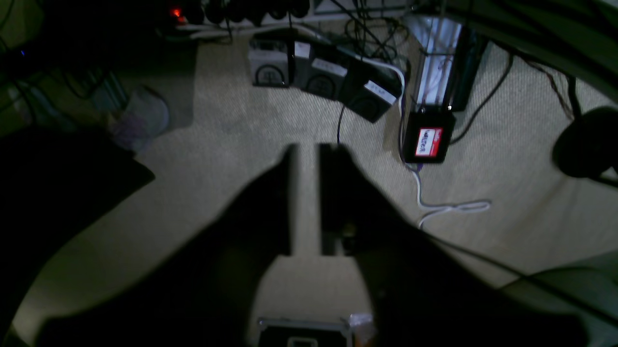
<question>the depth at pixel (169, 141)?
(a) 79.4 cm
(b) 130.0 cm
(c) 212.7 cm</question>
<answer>(a) 79.4 cm</answer>
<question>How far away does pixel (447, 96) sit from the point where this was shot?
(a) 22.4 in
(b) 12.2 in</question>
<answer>(a) 22.4 in</answer>
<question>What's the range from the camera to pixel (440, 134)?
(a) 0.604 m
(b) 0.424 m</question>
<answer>(a) 0.604 m</answer>
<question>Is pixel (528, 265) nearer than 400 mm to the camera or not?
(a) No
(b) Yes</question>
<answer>(a) No</answer>
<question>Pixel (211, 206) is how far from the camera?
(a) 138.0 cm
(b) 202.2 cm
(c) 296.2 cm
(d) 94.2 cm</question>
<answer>(d) 94.2 cm</answer>
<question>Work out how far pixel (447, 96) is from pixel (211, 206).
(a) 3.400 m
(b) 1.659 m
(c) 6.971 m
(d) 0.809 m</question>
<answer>(d) 0.809 m</answer>
